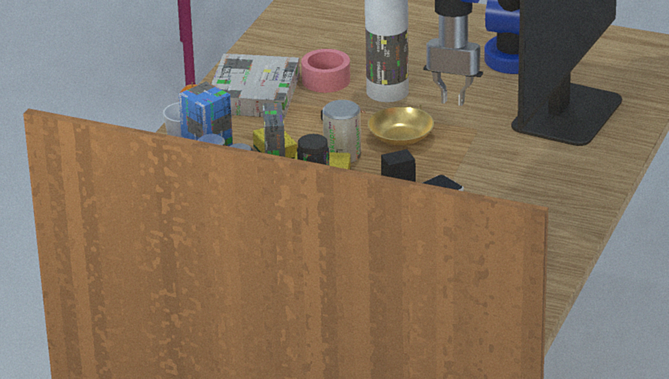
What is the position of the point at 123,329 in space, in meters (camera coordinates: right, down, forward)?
(-0.396, 0.263, 4.523)

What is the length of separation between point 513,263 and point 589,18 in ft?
3.082

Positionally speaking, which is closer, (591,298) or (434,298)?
(434,298)

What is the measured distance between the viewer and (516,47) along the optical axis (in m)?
5.043

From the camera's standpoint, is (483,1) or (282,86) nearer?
(282,86)

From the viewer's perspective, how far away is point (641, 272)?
5942 millimetres

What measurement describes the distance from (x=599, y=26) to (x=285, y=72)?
656 millimetres

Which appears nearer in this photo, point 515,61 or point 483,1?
point 515,61

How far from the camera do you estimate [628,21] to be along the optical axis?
7.044 metres

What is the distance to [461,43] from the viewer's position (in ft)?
14.952

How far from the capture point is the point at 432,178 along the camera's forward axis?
469.5 centimetres

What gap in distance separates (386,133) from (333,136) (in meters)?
0.164

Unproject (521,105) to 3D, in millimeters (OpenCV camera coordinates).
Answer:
(360, -162, 4634)

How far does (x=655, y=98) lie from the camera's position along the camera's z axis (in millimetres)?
4953

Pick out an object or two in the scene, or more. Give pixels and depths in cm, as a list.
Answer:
- bowl [400, 125]: 487.4 cm

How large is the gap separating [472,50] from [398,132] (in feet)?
1.175

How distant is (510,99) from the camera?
4.962 m

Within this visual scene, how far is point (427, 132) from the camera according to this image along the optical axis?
15.733ft
